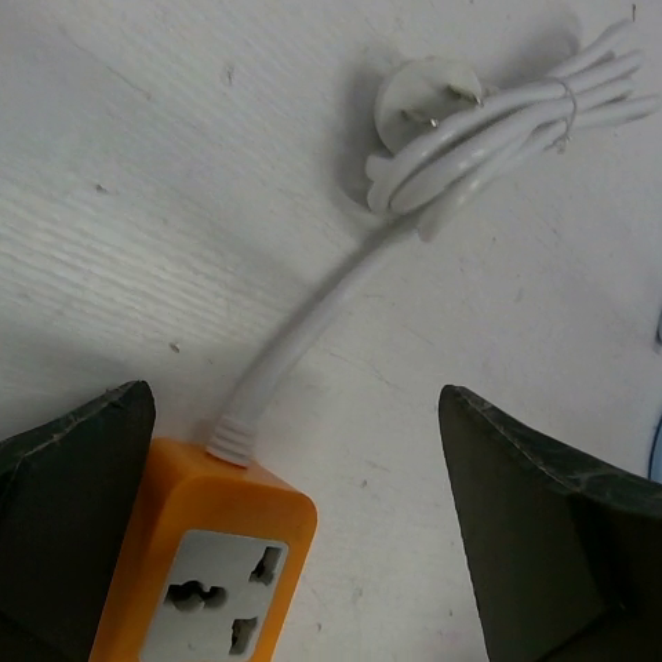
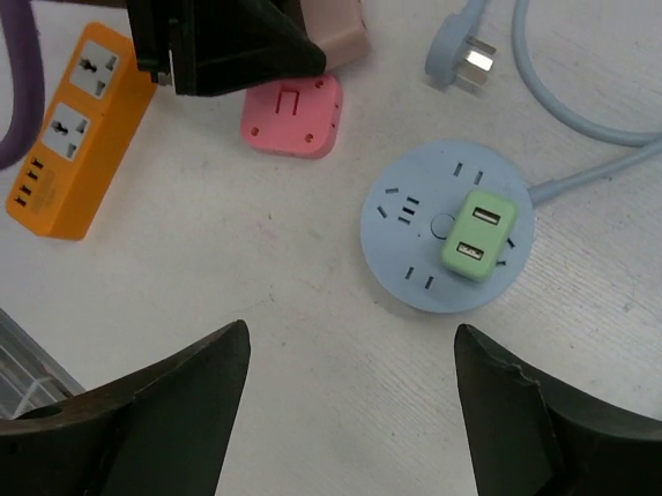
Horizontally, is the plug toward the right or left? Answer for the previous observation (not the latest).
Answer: left
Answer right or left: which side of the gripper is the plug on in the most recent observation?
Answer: right
